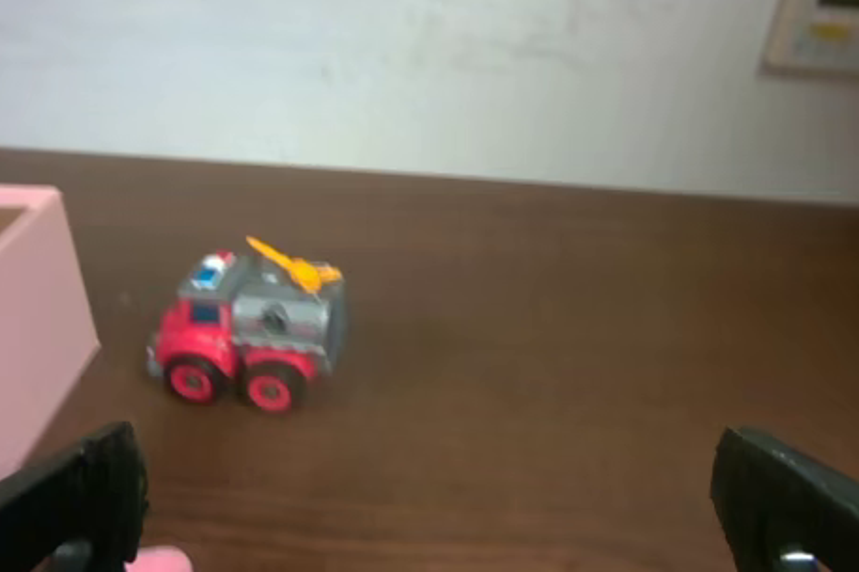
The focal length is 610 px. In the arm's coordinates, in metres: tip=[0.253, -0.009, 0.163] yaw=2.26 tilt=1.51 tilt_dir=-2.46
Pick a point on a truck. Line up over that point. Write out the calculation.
Truck: pixel (250, 328)
Where the gripper would land: below the image
Offset right in the image ≈ -0.087 m
Offset up in the image ≈ 0.184 m
Image right, in the arm's axes = (cos(yaw), sin(yaw)) = (cos(2.26), sin(2.26)) = (-0.636, 0.772)
Image up, in the arm's axes = (-sin(yaw), cos(yaw)) = (-0.772, -0.636)
Move = offset right × image right + offset up × image up = -0.087 × (-0.636, 0.772) + 0.184 × (-0.772, -0.636) = (-0.087, -0.184) m
New position = tip + move = (0.253, -0.009) + (-0.087, -0.184) = (0.166, -0.193) m
Length of the move = √((-0.087)² + (-0.184)²) = 0.204 m
Lined up already (within 0.02 m)? 0.204 ≥ 0.02, so no
